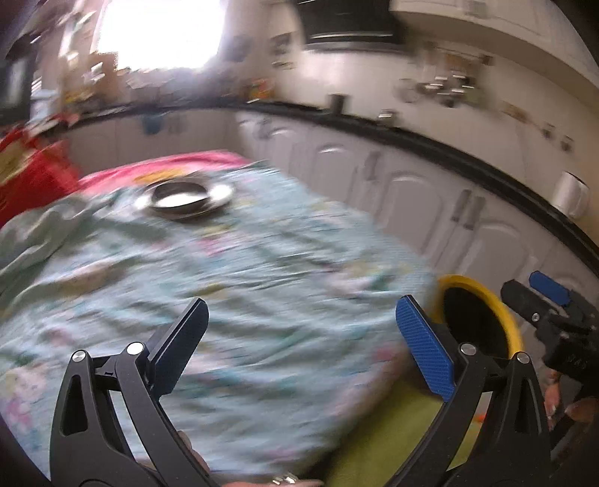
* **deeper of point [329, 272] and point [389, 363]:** point [329, 272]
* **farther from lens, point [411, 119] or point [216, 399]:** point [411, 119]
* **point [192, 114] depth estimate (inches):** 51.1
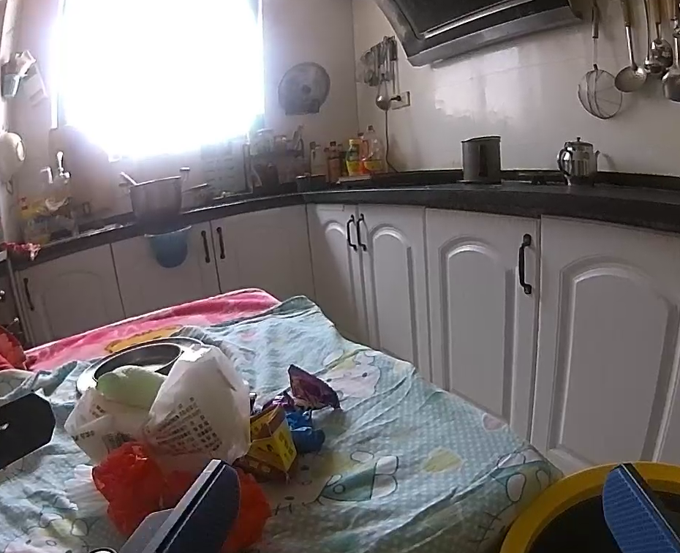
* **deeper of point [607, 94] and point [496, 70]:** point [496, 70]
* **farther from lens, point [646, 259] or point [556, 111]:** point [556, 111]
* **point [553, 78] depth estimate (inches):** 50.9
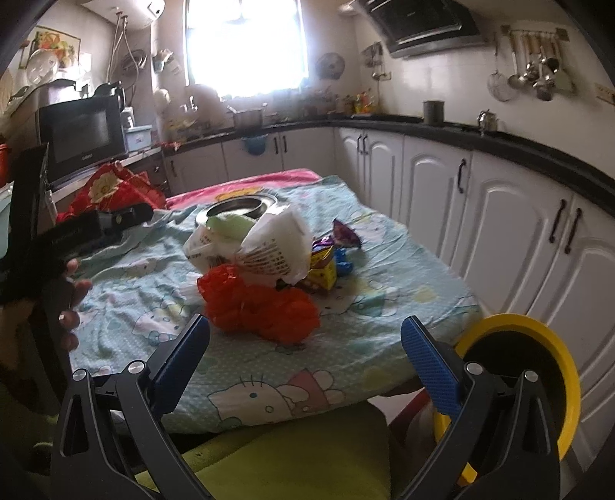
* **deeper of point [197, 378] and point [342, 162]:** point [342, 162]
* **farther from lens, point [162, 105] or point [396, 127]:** point [162, 105]
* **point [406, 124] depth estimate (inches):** 33.5
